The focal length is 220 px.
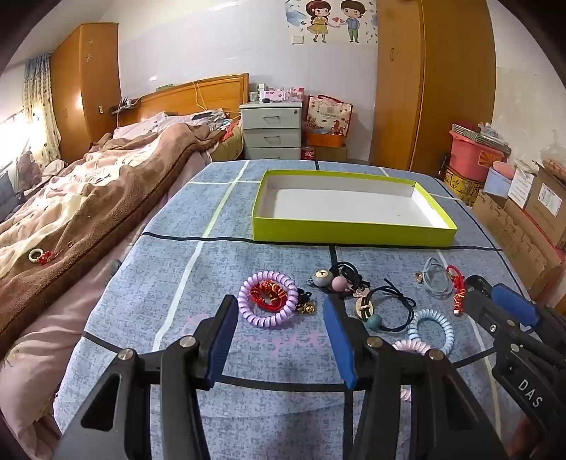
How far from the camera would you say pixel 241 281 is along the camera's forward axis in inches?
8.38

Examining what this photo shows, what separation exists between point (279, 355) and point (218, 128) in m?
1.51

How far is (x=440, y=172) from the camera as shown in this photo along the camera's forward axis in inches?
36.09

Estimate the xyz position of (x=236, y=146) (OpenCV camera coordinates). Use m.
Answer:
(-0.274, -0.619, 1.270)

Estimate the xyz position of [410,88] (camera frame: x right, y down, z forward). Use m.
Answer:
(0.703, -0.833, 0.790)

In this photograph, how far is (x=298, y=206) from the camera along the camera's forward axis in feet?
1.04

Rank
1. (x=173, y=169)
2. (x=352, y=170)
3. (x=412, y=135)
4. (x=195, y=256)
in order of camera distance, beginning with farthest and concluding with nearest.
(x=412, y=135), (x=173, y=169), (x=352, y=170), (x=195, y=256)

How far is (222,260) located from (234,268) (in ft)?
0.06

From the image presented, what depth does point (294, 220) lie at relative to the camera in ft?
0.77

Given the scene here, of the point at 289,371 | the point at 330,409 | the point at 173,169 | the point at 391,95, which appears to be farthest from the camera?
the point at 391,95

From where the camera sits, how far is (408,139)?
93.7 centimetres

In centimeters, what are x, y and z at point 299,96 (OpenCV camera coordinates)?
(14.9, -110.7, 135.9)

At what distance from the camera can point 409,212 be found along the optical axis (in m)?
0.31

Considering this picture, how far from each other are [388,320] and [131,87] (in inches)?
104.74

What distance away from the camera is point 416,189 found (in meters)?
0.34

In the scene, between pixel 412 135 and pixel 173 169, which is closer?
pixel 173 169

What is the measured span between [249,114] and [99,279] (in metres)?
1.26

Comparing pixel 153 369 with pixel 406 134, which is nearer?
pixel 153 369

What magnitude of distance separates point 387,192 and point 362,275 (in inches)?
8.50

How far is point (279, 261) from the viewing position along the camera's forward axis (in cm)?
23.4

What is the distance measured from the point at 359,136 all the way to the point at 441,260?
1767 millimetres

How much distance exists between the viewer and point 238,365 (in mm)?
144

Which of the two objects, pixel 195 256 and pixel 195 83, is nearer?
pixel 195 256
